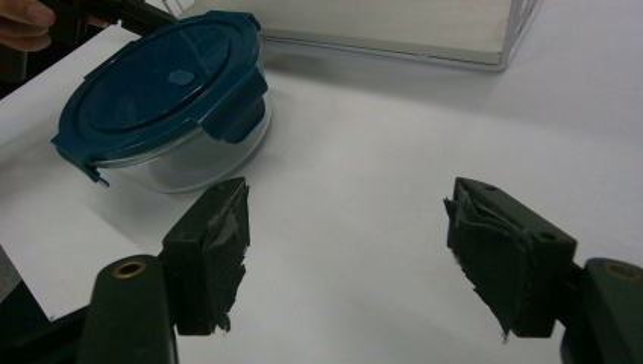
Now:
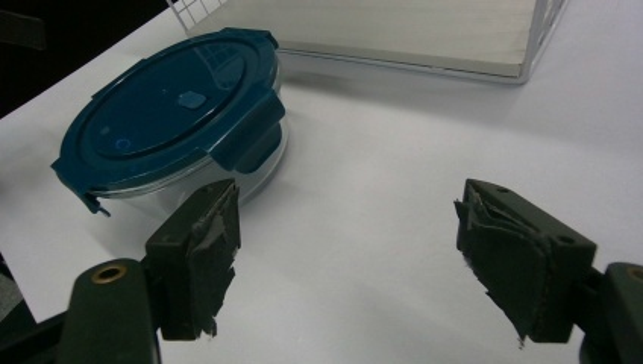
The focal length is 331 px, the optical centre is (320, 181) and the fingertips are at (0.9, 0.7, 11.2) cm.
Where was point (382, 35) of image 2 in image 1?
[367, 24]
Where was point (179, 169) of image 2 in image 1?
[172, 139]
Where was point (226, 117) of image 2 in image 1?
[214, 92]
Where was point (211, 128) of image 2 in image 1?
[200, 102]
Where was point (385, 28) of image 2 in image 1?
[370, 16]
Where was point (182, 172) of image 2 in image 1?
[175, 142]
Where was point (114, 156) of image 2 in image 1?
[110, 130]
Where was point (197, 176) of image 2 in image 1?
[188, 146]
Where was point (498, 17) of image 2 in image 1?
[479, 6]
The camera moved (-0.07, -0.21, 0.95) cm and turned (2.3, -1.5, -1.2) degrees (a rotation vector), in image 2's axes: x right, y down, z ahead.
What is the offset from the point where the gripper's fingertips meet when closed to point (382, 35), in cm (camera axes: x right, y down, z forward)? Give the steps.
In image 1: (367, 24)
Lens distortion: small
Corrected for the turn = (367, 24) rotated by (-2.3, 1.5, 1.2) degrees = (378, 40)
Parallax in y = 40 - 35 = 5 px, too small to triangulate
Estimated depth ≈ 28.2 cm
Right of the camera = (x - centre x) × depth / focal length = (382 - 320) × 28.2 / 331 = 5.3 cm
Down from the camera = (y - centre y) × depth / focal length = (35 - 181) × 28.2 / 331 = -12.4 cm
From the fingertips = (right, down, depth) - fingertips = (5.3, -12.4, 28.2) - (0.9, 0.7, 11.2) = (4.4, -13.1, 17.0) cm
Between the fingers? no
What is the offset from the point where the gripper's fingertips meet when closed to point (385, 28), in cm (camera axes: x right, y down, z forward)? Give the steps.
In image 1: (370, 16)
Lens distortion: small
Corrected for the turn = (370, 16) rotated by (-2.3, 1.5, 1.2) degrees = (381, 33)
Parallax in y = 33 - 28 = 5 px, too small to triangulate
Estimated depth ≈ 28.9 cm
Right of the camera = (x - centre x) × depth / focal length = (385 - 320) × 28.9 / 331 = 5.7 cm
Down from the camera = (y - centre y) × depth / focal length = (28 - 181) × 28.9 / 331 = -13.4 cm
From the fingertips = (right, down, depth) - fingertips = (5.7, -13.4, 28.9) - (0.9, 0.7, 11.2) = (4.8, -14.1, 17.7) cm
Between the fingers? no
